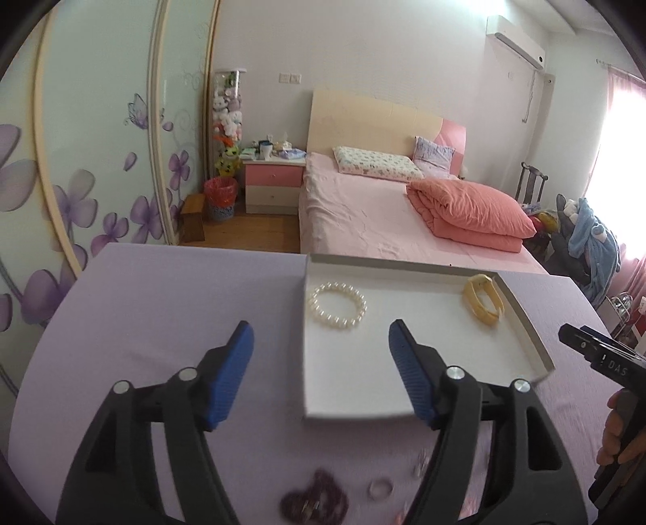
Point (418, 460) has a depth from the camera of 16 cm.
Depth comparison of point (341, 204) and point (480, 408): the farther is point (341, 204).
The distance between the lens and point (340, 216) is 114 cm.
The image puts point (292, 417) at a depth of 18 cm.
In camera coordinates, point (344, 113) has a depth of 174 cm.
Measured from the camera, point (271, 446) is 16 cm away.
